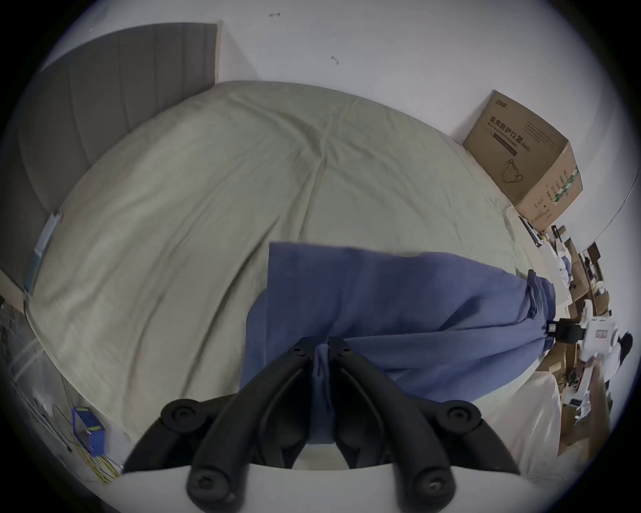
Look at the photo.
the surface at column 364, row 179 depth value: 26.5 centimeters.
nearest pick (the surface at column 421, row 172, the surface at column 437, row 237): The surface at column 437, row 237.
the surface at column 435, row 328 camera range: 14.4 centimeters.
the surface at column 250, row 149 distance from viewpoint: 25.1 centimeters.
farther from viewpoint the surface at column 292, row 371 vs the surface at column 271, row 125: The surface at column 271, row 125.
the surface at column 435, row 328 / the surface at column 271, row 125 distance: 41.5 centimeters.
